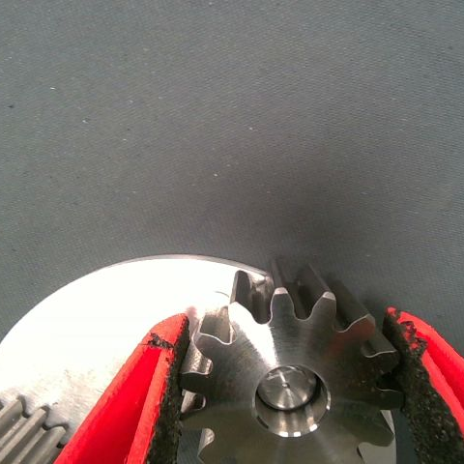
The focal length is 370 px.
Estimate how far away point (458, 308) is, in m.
0.117
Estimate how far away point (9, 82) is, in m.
0.103
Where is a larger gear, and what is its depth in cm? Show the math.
Pixel: (286, 362)
Edges: (184, 364), (394, 364)
Size in pixels = 394 - 184 = 210 px
Physical size ≈ 4.5 cm
Depth = focal length · physical size / size in pixels = 370 · 4.5 / 210 = 7.9 cm
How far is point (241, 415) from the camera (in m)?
0.079
